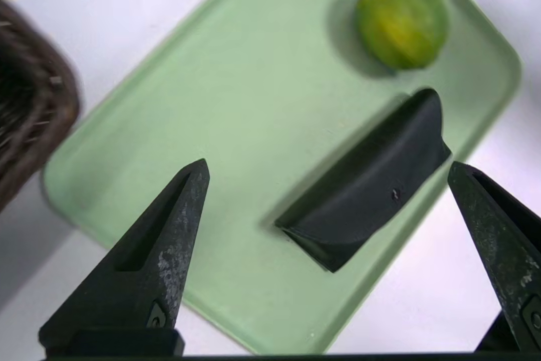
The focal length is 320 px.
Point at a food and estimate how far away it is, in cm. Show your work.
Pixel: (402, 24)
Opposite edges: (361, 34), (447, 34)
Apparent size = 447 - 361 = 86 px
Real size ≈ 6.9 cm
Depth = focal length · real size / apparent size = 320 · 6.9 / 86 = 25.7 cm
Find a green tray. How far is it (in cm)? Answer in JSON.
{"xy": [257, 96], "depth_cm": 28.1}
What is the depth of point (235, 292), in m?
0.275
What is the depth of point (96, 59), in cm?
25.6
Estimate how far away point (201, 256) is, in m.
0.269
